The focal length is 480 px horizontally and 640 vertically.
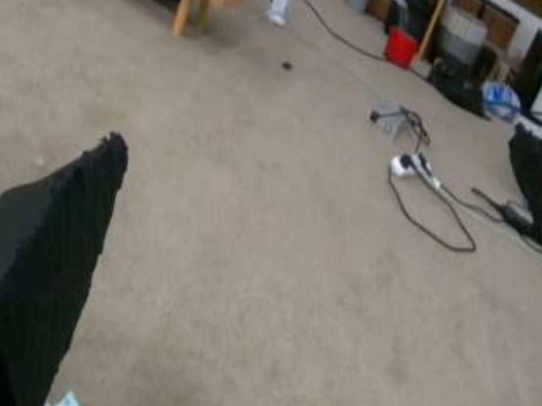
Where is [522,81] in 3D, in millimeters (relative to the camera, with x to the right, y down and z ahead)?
(1861, -678, 3435)

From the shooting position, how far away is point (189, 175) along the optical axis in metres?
1.08

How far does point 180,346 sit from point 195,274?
0.469ft

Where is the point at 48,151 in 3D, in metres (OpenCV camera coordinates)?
(-0.434, -0.077, 0.932)

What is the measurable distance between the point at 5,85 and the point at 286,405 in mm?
779

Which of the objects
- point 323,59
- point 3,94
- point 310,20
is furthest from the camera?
point 310,20

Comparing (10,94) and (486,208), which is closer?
(10,94)

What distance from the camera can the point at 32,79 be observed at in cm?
108.4

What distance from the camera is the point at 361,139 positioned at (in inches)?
67.96

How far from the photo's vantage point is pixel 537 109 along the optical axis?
10.815 ft

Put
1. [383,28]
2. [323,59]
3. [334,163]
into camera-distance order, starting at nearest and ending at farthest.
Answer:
[334,163], [323,59], [383,28]

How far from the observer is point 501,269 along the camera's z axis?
1442mm

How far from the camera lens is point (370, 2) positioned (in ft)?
13.14

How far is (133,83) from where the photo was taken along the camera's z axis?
4.205ft

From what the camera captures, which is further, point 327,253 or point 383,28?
point 383,28

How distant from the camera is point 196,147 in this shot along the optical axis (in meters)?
1.18

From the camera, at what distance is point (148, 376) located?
0.69 m

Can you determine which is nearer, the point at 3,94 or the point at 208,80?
the point at 3,94

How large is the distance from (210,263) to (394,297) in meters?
0.43

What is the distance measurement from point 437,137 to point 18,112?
5.712 ft

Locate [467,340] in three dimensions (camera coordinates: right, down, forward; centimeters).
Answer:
(44.5, 23.3, 108.7)

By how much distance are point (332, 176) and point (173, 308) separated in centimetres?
71.6

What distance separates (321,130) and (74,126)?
0.84 meters
